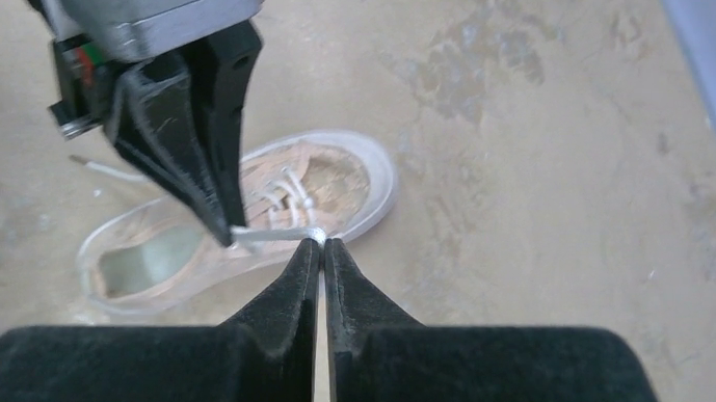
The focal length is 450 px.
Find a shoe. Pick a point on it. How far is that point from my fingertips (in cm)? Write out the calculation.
Where the fingertips would meet: pixel (321, 246), depth ≈ 15.0 cm
Shoe: pixel (319, 178), depth ≈ 35.4 cm
Ahead = object depth − fingertip depth = 35.4 − 15.0 = 20.4 cm
Right of the fingertips ≈ -0.4 cm
Down from the fingertips ≈ -3.3 cm
Straight-line distance = √(ahead² + right² + down²) = √(20.4² + (-0.4)² + (-3.3)²) = 20.7 cm
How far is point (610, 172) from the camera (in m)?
0.449
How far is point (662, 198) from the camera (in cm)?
45.8
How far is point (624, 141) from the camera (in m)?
0.458
